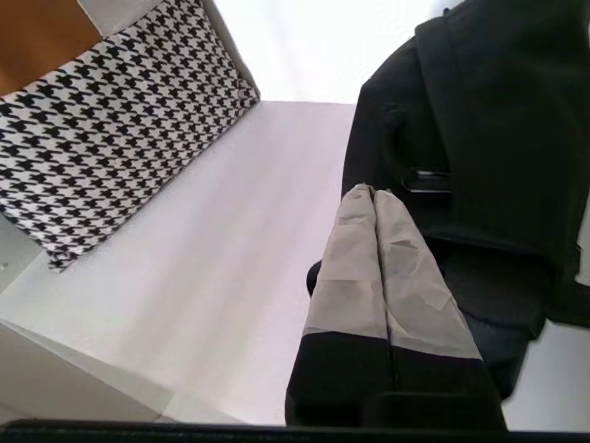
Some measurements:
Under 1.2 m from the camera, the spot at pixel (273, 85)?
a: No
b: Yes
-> b
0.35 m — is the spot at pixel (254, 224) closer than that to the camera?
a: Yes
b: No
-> b
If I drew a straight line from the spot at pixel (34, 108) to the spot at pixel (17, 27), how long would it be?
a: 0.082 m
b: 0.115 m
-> a
